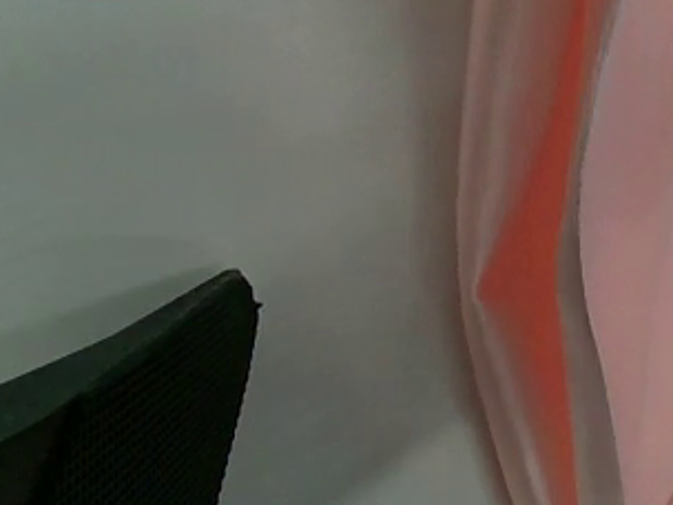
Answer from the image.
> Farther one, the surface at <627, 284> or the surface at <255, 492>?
That's the surface at <627, 284>.
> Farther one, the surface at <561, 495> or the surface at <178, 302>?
That's the surface at <561, 495>.
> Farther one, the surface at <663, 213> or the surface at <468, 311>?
That's the surface at <663, 213>.
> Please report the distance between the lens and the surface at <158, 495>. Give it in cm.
I'd say 11.6 cm.
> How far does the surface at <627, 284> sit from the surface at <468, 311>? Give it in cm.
5.5 cm or so.
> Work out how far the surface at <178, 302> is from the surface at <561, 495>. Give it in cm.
They're about 9.7 cm apart.
